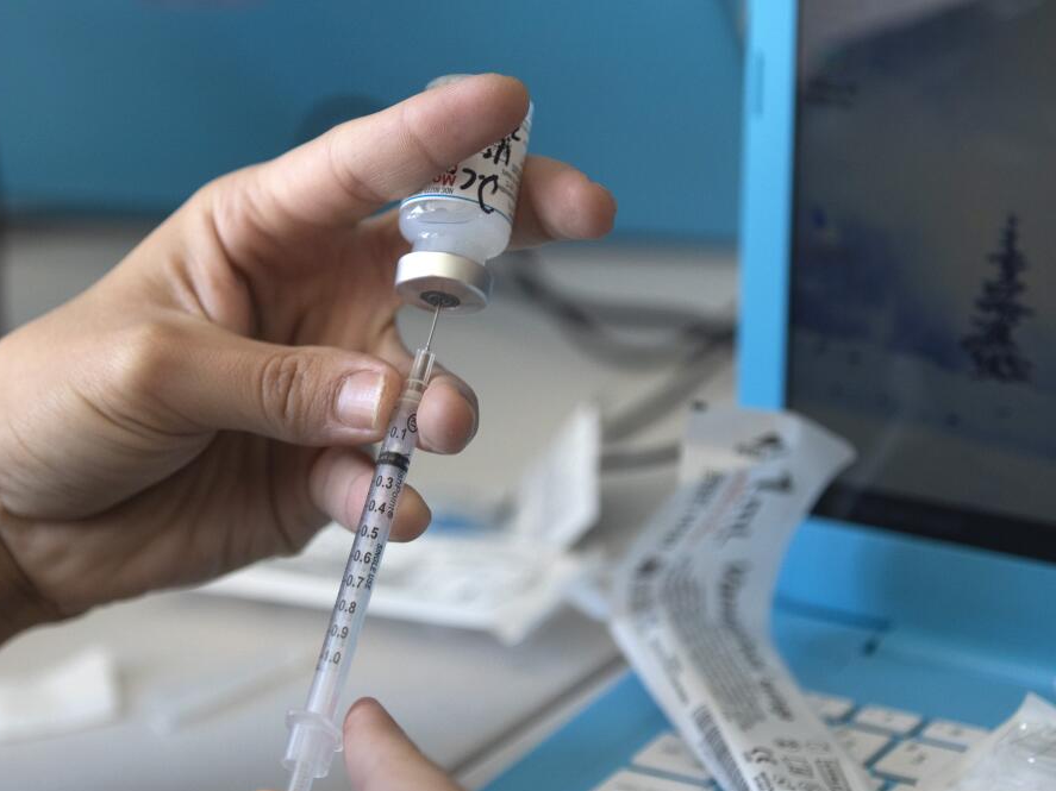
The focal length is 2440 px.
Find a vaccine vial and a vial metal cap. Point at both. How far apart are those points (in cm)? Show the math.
Vaccine vial: at (462, 223), depth: about 51.3 cm
Vial metal cap: at (442, 281), depth: about 50.8 cm
Difference in the image plane: about 1.4 cm
Depth difference = 51.3 - 50.8 = 0.5 cm
Distance = sqrt(difference in the image plane^2 + depth difference^2) = sqrt(1.4^2 + 0.5^2) = 1.5 cm
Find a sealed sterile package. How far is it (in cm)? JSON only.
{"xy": [730, 638], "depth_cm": 60.7}
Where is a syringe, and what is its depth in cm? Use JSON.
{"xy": [358, 581], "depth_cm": 53.1}
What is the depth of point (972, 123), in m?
0.579
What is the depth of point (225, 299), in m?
0.577
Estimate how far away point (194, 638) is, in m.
0.687
